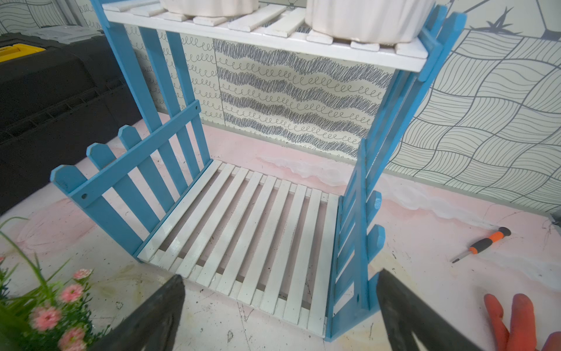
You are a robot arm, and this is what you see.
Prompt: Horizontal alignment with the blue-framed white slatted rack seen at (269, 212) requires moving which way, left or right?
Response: left

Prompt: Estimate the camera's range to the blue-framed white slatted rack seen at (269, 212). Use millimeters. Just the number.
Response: 351

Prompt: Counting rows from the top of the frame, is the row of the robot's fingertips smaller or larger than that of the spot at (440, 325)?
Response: smaller

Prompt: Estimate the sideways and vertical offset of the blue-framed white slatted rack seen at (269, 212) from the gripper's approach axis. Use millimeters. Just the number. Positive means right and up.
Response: [-16, -129]

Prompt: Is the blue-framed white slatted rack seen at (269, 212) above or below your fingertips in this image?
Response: above

